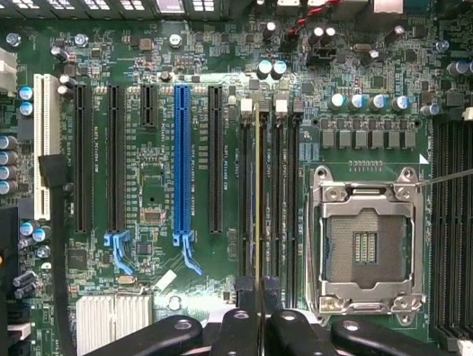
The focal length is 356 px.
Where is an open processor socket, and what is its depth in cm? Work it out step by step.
Pixel: (367, 247)
Edges: (365, 182), (365, 314)
Size in pixels = 314 - 182 = 132 px
True size ≈ 8.3 cm
Depth = focal length × true size / size in pixels = 356 × 8.3 / 132 = 22.4 cm
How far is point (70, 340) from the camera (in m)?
0.22
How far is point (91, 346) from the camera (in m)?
0.21
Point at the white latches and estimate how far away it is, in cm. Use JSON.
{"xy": [245, 105], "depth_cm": 20.4}
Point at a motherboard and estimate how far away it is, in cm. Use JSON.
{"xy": [155, 220], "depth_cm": 22.3}
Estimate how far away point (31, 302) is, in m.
0.22
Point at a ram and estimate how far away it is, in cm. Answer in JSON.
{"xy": [257, 203], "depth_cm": 21.7}
